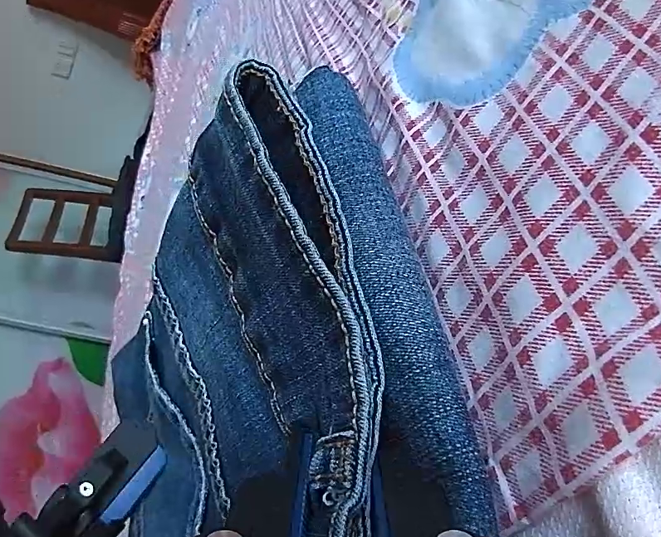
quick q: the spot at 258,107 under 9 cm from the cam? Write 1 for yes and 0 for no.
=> 0
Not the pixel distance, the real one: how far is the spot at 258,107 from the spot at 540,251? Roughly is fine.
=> It's about 9 cm.
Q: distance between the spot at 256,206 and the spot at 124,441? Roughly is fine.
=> approx 12 cm
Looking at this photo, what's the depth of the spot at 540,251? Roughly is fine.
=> The spot at 540,251 sits about 10 cm away.
